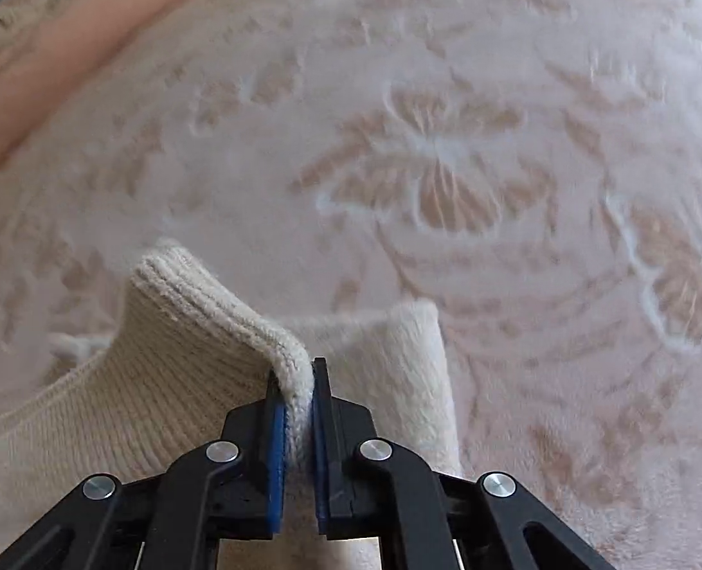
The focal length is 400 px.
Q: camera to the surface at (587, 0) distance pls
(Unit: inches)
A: 10.5 in
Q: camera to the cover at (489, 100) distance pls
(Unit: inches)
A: 9.2 in
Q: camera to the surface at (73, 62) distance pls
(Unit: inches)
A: 22.5 in
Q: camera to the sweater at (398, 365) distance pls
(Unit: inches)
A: 6.4 in
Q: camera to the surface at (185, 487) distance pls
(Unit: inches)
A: 2.5 in
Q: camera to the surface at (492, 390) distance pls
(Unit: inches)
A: 6.0 in
